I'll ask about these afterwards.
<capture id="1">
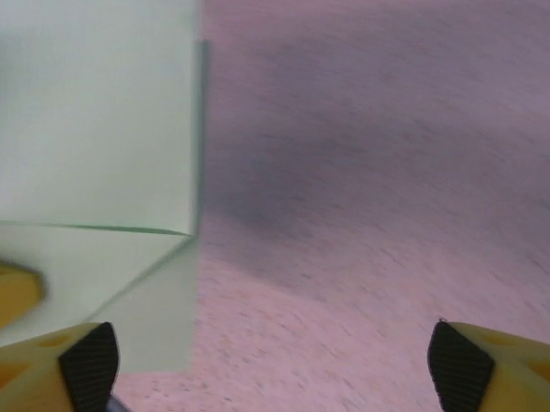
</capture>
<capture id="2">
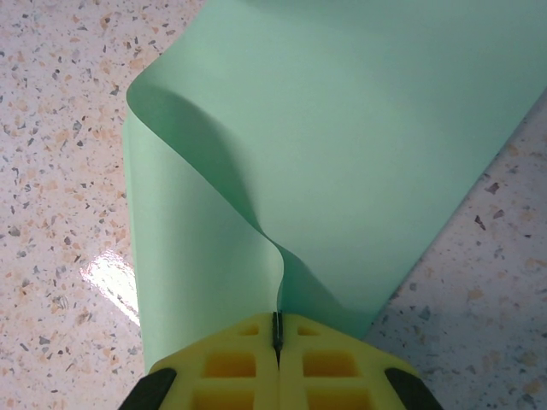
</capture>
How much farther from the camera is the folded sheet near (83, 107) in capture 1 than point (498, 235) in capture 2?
5.8 cm.
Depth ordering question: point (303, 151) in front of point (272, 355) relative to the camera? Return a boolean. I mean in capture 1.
False
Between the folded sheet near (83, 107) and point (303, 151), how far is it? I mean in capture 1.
24.3 cm.
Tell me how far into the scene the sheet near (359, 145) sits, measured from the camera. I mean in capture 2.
9.6 cm.
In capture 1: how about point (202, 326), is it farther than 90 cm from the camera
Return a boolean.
False
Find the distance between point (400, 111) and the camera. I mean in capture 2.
9.6 cm.
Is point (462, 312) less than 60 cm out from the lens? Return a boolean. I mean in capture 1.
True
